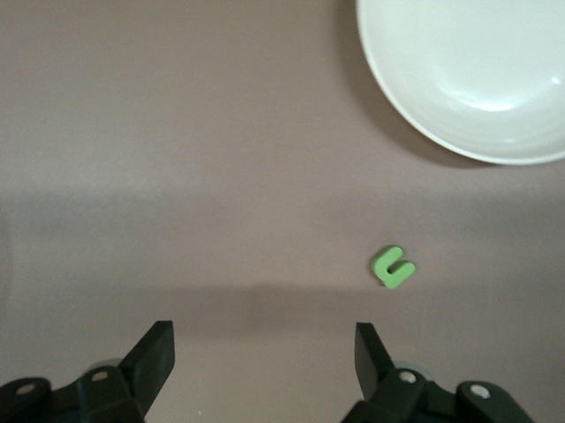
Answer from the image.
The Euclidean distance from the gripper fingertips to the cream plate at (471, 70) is 22.2 centimetres.
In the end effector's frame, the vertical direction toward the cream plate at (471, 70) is up.
